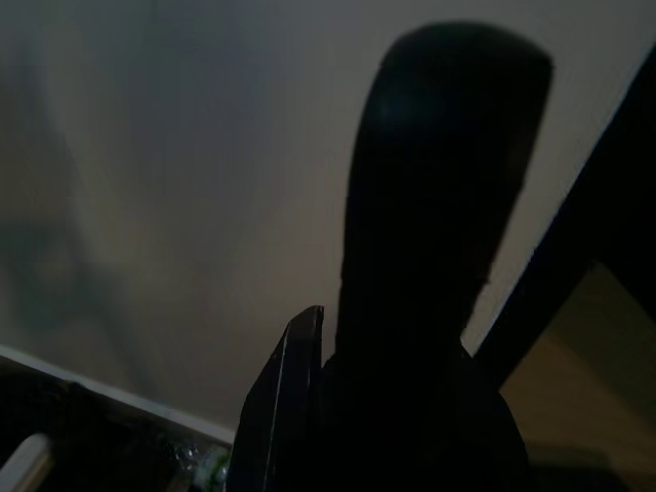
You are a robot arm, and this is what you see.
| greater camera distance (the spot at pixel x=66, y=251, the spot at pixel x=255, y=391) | The spot at pixel x=66, y=251. |
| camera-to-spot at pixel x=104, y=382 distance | 579 mm. |
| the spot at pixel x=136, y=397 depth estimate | 575 mm. |
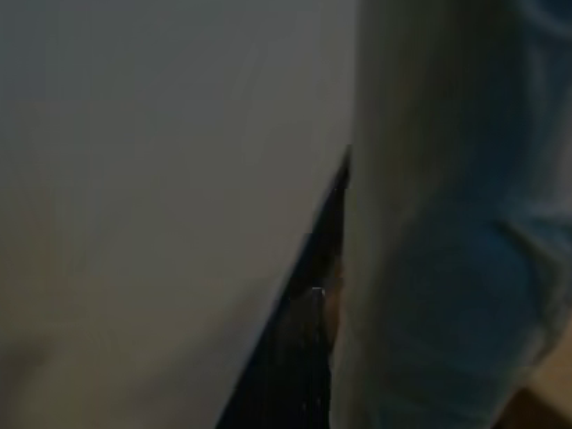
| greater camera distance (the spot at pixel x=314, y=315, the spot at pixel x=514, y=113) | The spot at pixel x=314, y=315. |
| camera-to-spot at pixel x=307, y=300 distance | 92 mm. |
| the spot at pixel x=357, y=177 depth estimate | 58 mm. |
